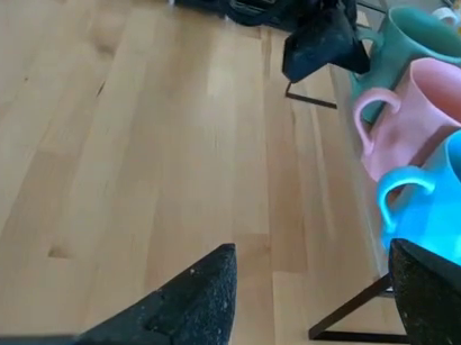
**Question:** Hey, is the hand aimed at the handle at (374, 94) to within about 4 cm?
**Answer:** no

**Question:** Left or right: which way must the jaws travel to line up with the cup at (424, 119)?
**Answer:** right

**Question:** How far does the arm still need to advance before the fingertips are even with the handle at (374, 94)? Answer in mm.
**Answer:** about 209 mm

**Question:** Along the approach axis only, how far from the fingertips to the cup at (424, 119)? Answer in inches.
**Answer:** about 7.5 in

